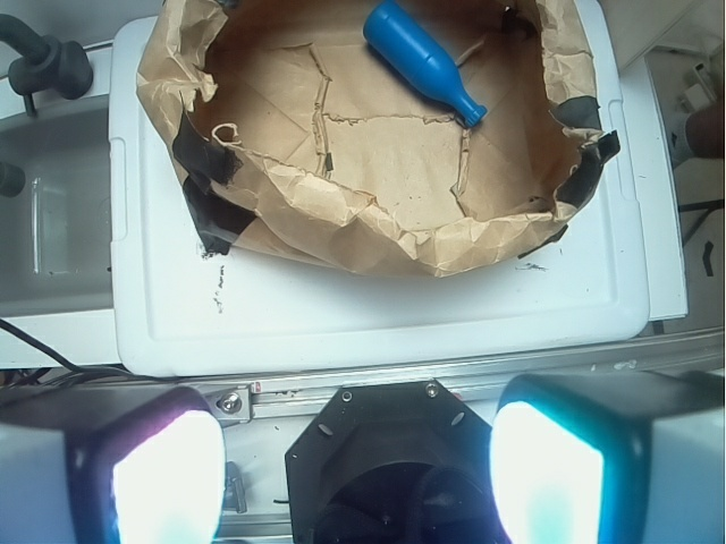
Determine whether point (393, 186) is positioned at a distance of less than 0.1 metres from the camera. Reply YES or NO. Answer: NO
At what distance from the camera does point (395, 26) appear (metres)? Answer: ~0.255 metres
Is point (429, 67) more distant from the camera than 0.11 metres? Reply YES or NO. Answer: YES
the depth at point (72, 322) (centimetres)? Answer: ~29.4 centimetres
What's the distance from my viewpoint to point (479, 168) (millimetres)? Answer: ~281 millimetres
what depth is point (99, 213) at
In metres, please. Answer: ~0.298 metres
